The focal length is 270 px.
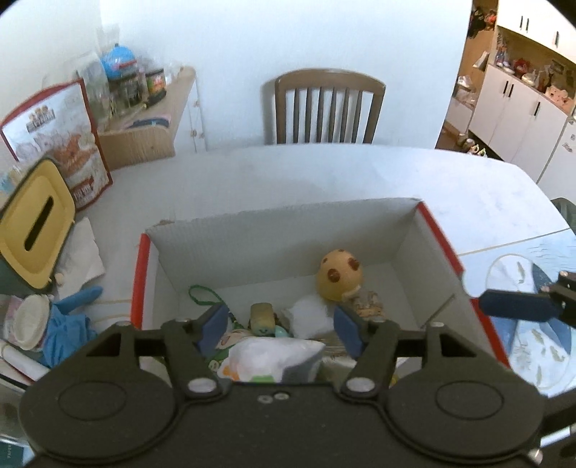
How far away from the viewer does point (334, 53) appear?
857 millimetres

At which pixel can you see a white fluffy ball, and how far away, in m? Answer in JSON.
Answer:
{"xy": [310, 317], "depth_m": 0.257}

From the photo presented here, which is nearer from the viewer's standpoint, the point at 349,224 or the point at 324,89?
the point at 349,224

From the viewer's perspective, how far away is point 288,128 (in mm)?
1020

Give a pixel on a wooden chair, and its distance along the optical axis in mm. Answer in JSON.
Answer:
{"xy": [330, 79], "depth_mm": 841}

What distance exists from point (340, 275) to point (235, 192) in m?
0.23

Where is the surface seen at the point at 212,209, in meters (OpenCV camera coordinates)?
(-0.105, -0.051, 0.362)

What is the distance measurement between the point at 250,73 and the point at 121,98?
19.81 inches

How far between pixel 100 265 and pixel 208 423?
34.0cm

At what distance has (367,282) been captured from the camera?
303 millimetres

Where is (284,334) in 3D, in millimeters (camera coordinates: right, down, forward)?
(-4, 81, 237)

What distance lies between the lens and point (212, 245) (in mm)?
247

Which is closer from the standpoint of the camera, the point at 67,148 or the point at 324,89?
the point at 67,148

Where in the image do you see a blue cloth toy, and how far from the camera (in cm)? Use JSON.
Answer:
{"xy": [68, 317], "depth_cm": 22.0}

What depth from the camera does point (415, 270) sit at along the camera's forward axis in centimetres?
26.6

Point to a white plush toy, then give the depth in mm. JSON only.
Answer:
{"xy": [273, 360], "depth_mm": 141}

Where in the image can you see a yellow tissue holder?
(36, 223)

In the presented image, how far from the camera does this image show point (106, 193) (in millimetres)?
389

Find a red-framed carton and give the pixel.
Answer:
(61, 140)

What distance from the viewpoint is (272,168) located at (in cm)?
45.1

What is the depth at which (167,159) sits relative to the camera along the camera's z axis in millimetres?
442

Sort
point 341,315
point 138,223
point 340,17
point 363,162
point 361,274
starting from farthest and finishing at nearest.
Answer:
point 340,17
point 363,162
point 138,223
point 361,274
point 341,315

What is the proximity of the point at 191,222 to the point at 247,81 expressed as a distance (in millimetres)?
915
